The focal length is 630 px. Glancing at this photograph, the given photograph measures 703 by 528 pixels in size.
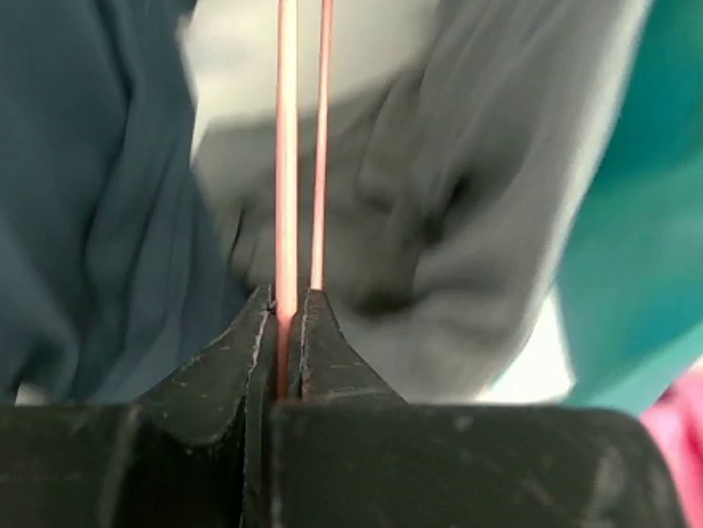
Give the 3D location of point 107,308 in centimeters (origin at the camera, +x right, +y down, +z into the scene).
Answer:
(-16.1, 2.9, 40.5)

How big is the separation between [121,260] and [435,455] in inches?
15.93

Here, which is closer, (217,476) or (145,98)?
(217,476)

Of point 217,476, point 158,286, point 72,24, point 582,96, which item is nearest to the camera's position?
point 217,476

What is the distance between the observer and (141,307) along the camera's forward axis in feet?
1.333

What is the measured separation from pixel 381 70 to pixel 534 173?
429 mm

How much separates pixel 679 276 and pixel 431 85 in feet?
1.151

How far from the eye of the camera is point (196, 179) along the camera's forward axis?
42.9 cm

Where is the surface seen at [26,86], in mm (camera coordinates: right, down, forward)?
(-149, -81, 274)

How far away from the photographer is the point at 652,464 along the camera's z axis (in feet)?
0.112

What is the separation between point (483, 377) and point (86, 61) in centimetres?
25.5

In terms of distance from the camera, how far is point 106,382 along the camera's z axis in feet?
1.314

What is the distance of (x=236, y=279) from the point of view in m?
0.449

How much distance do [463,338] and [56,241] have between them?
247mm

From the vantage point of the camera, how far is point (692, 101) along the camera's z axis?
0.261 meters

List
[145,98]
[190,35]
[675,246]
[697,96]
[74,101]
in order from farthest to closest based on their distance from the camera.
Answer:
[190,35], [145,98], [74,101], [697,96], [675,246]

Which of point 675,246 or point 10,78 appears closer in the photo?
point 675,246

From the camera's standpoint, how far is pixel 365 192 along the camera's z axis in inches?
19.93

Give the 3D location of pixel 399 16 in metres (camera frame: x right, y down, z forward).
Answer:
(0.046, -0.241, 0.601)

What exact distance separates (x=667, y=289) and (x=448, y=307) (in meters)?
0.085

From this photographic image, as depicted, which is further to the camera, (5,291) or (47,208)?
(47,208)

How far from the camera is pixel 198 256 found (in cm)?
42.3

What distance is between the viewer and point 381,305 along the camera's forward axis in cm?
44.8
